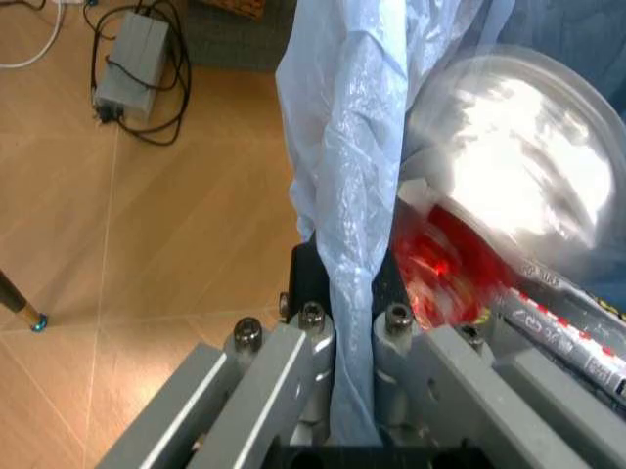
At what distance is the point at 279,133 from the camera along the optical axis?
3.341 feet

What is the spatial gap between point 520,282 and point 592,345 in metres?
0.030

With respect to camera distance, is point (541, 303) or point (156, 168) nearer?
point (541, 303)

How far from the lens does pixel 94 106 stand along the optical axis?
90.3 cm

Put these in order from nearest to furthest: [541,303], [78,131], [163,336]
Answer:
1. [541,303]
2. [163,336]
3. [78,131]

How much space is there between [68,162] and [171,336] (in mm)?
466

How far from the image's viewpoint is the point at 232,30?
989mm

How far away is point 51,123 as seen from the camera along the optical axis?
0.884 metres

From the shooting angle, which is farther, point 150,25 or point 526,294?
point 150,25

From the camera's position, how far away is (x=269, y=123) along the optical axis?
1031mm

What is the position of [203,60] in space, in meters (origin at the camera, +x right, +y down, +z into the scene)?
(-0.351, -0.423, 1.028)

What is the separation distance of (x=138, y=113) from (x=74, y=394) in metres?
0.579

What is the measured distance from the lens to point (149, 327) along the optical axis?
0.786 m

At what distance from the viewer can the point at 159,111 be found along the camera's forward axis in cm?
96.3

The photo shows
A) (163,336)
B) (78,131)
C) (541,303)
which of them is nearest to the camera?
(541,303)

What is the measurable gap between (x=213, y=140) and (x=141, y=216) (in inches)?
10.49

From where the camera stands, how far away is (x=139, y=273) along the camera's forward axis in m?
0.818

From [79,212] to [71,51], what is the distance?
0.413 meters

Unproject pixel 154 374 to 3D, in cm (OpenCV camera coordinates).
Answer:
(-38.0, 25.1, 76.0)

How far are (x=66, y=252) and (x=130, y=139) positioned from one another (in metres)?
0.286

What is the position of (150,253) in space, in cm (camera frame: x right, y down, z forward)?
(-42.8, 3.7, 83.8)

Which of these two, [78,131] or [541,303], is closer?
[541,303]

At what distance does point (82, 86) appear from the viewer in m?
0.935
